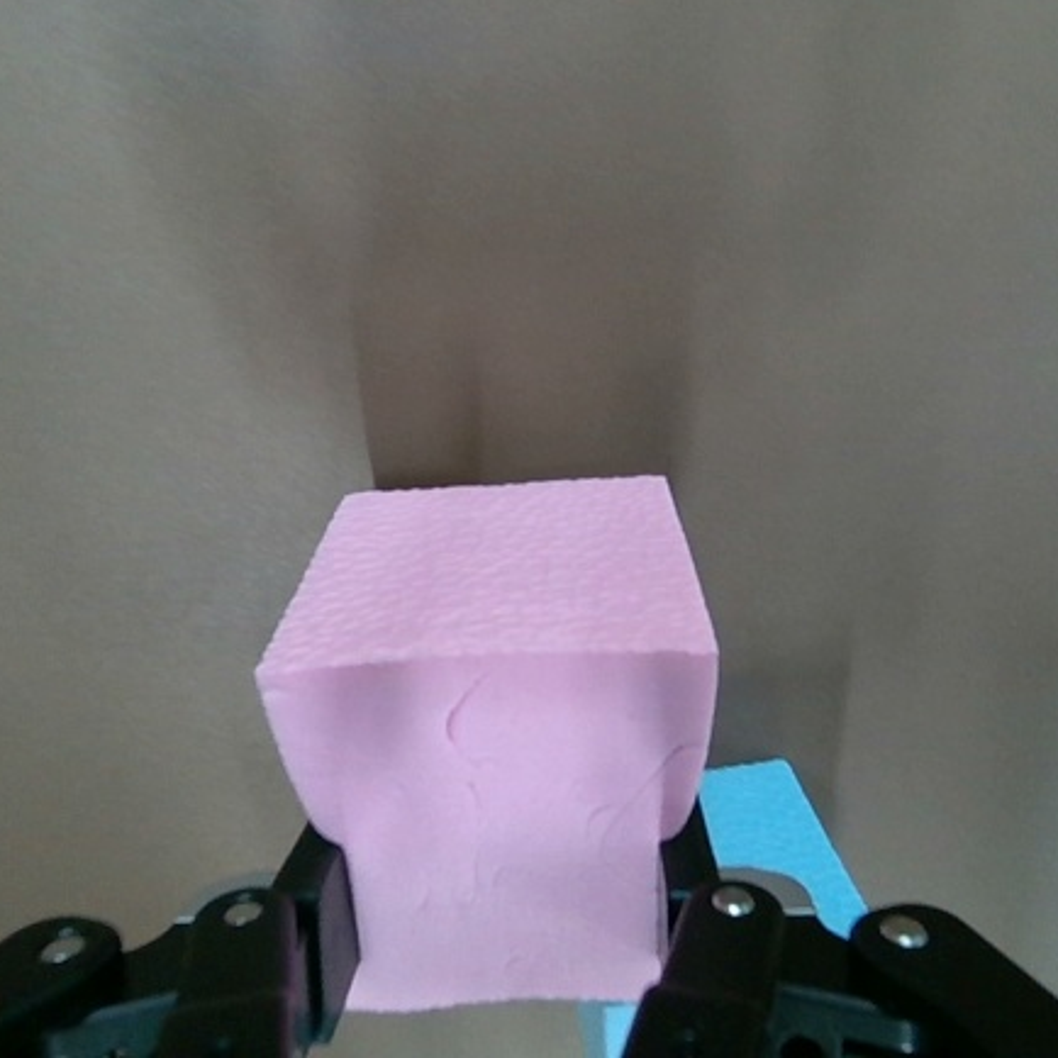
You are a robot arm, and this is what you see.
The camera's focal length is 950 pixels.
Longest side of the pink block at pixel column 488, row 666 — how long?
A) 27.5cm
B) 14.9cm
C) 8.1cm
C)
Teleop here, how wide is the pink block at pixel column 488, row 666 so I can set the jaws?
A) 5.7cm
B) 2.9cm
A)
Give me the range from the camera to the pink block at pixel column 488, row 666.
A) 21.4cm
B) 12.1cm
B)
